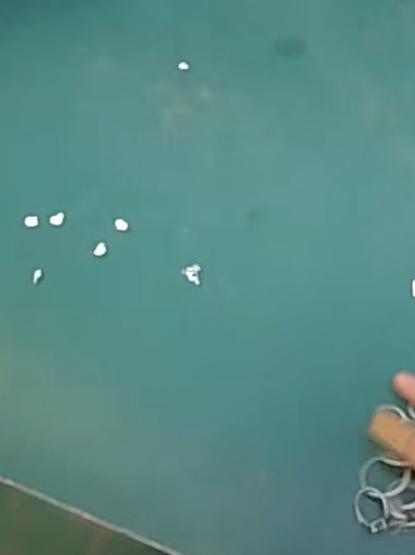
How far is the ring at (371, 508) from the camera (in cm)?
35.0
